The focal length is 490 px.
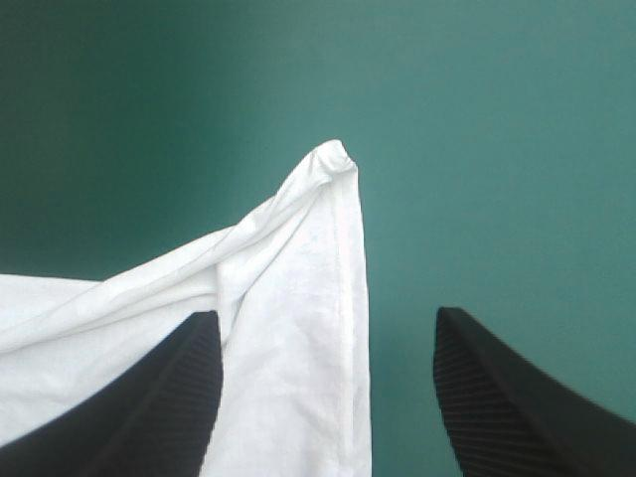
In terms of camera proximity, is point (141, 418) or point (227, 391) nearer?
point (141, 418)

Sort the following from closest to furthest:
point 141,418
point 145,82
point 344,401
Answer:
point 141,418 → point 344,401 → point 145,82

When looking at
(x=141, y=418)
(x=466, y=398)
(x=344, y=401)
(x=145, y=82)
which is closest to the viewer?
(x=141, y=418)

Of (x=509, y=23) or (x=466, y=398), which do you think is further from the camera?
(x=509, y=23)

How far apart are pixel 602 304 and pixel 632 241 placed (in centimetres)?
4.7

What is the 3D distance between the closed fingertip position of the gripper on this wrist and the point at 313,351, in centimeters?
20.8

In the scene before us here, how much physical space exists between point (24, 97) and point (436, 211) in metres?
0.319

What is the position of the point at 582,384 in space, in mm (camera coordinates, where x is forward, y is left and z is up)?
(311, -167, -106)

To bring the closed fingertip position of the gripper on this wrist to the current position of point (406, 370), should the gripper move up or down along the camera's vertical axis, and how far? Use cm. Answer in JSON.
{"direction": "down", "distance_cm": 6.9}

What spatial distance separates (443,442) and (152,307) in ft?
0.688

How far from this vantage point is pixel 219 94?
1.200ft

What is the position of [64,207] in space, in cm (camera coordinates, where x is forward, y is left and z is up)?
(35.8, 18.3, 0.6)

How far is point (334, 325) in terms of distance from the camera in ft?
1.058

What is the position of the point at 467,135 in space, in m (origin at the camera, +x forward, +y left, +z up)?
(0.349, -0.107, 0.057)

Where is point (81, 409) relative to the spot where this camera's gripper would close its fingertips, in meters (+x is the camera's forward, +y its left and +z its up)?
(-0.044, 0.038, 0.001)

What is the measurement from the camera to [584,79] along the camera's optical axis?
349mm

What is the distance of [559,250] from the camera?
1.079 ft

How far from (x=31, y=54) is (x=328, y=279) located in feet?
0.944

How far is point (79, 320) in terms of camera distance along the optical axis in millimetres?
339

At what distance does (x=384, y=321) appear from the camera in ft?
1.074

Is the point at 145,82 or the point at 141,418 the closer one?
the point at 141,418

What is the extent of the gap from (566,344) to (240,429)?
21.6 centimetres

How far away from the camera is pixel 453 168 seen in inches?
13.59

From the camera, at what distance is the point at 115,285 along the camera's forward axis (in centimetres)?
34.2

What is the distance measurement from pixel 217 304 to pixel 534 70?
0.278m

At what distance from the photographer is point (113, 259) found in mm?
347

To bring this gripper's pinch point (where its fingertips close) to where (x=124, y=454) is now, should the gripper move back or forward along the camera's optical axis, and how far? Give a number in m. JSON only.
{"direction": "back", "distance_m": 0.054}
